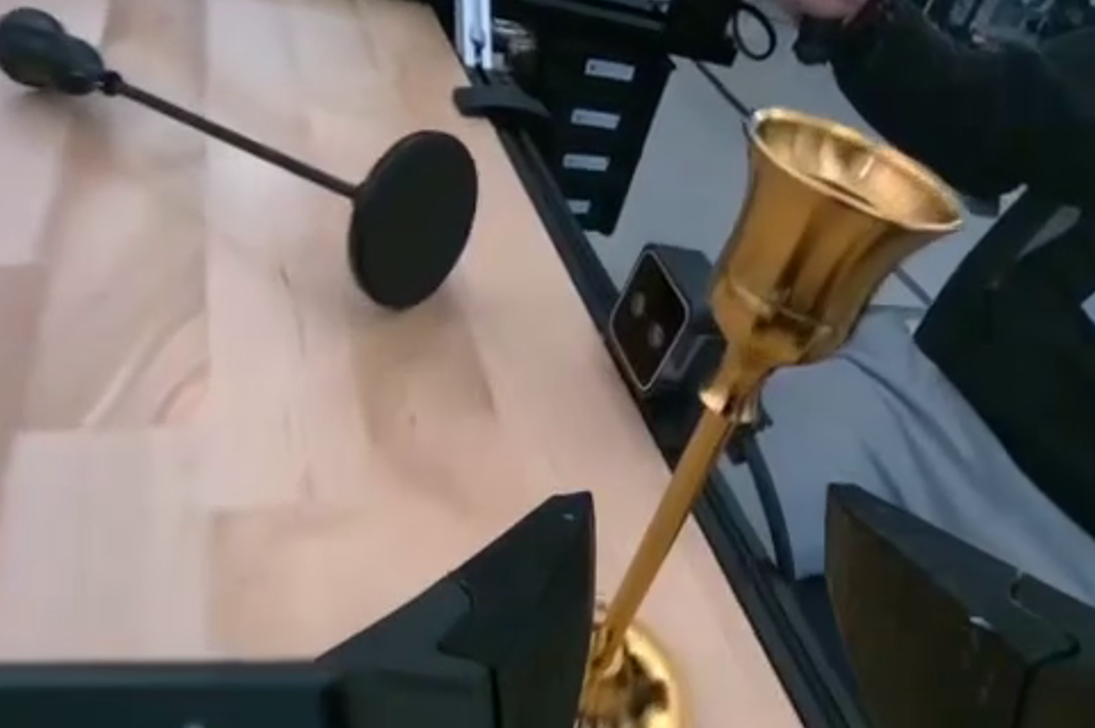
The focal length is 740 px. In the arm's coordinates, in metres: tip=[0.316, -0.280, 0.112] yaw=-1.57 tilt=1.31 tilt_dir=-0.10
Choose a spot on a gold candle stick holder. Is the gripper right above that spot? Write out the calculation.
Gold candle stick holder: pixel (713, 433)
Where the gripper would land: below the picture
Offset right in the picture: about 0.003 m
Offset up in the picture: about 0.025 m
Picture right, in the arm's axes = (cos(yaw), sin(yaw)) = (cos(-1.57), sin(-1.57)) = (0.001, -1.000)
Picture up, in the arm's axes = (-sin(yaw), cos(yaw)) = (1.000, 0.001)
Move = offset right * picture right + offset up * picture up = 0.003 * (0.001, -1.000) + 0.025 * (1.000, 0.001) = (0.025, -0.003) m
New position = tip + move = (0.316, -0.280) + (0.025, -0.003) = (0.341, -0.283) m
Length of the move = sqrt(0.025^2 + (-0.003)^2) = 0.025 m
Lined up (within 0.02 m)? 0.025 >= 0.02, so no
